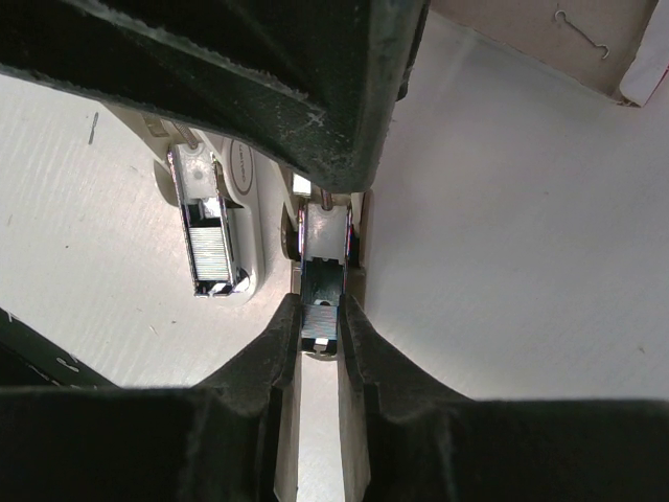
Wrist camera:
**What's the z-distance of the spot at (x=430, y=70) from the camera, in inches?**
5.8 in

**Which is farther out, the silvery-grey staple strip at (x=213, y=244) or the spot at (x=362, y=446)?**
the silvery-grey staple strip at (x=213, y=244)

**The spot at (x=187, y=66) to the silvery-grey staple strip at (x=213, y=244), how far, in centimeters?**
8.8 cm

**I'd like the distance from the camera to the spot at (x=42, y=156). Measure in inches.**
6.9 in

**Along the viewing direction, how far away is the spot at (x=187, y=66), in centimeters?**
7.1 cm

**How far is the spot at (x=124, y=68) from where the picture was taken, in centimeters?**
6.8 cm

